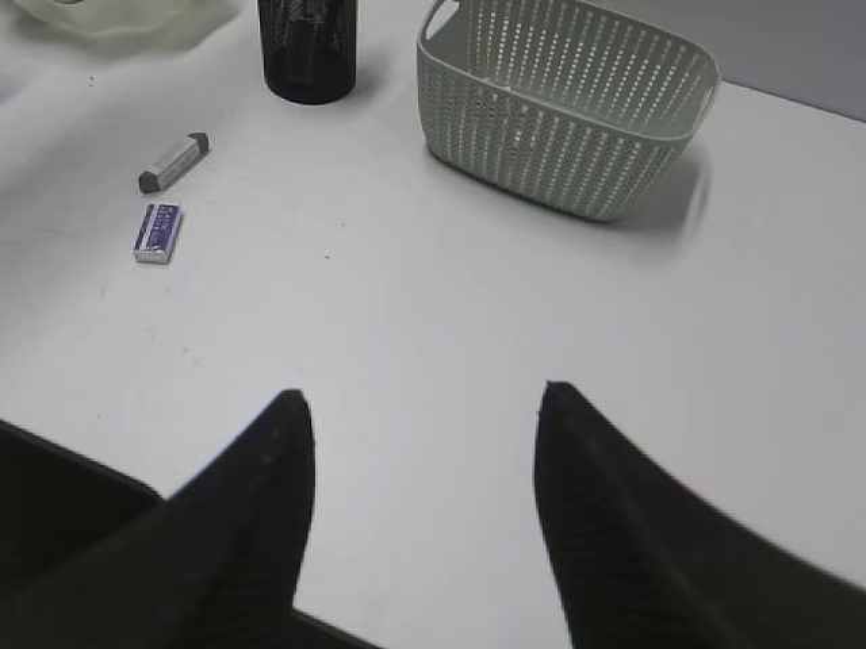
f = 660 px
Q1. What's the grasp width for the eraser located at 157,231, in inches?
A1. 0.9 in

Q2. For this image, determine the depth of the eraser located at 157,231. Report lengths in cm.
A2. 43.6 cm

